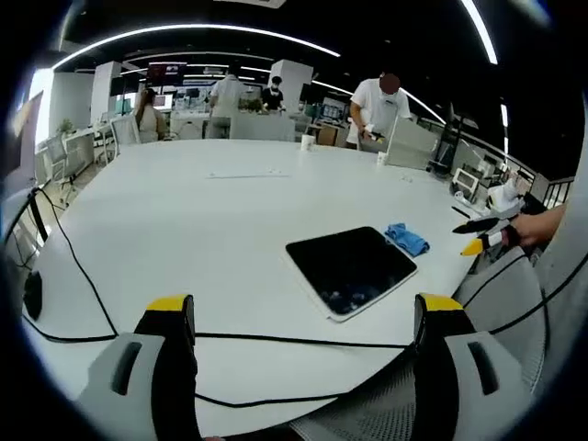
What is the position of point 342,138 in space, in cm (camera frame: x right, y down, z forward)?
(78.2, -164.6, 370.7)

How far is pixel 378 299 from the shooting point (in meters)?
0.273

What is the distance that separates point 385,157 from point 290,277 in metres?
1.185

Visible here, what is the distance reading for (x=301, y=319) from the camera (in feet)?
0.750

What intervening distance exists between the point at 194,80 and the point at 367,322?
5.978m

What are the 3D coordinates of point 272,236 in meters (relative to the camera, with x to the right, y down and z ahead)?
(-0.060, 0.034, 0.365)

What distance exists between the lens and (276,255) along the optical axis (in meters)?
0.322

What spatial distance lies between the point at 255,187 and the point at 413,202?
0.612 metres

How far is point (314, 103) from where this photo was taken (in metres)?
3.890

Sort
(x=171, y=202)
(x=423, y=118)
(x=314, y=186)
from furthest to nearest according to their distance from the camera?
(x=423, y=118) > (x=314, y=186) > (x=171, y=202)

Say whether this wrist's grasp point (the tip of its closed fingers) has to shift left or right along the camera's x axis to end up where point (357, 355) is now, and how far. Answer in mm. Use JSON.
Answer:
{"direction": "right", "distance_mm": 69}

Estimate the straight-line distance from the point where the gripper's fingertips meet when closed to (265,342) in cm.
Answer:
12.2

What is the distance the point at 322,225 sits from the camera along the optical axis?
43.0 centimetres

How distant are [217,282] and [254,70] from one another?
5911mm

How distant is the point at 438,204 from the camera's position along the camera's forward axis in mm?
793

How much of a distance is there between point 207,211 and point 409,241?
1.529 ft

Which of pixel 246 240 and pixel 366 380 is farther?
pixel 246 240

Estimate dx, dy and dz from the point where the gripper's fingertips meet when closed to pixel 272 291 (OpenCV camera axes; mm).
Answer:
(-42, 52, 133)

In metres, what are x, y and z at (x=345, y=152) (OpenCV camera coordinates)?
(0.291, -0.457, 1.283)

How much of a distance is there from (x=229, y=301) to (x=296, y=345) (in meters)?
0.103

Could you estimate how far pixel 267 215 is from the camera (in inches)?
16.64

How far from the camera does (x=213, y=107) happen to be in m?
1.963

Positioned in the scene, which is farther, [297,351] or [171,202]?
[171,202]

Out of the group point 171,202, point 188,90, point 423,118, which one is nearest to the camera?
point 171,202

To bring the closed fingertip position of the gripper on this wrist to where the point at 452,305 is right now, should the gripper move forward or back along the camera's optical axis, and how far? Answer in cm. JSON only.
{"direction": "back", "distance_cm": 4.7}

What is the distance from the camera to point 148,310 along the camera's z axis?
6.6 centimetres
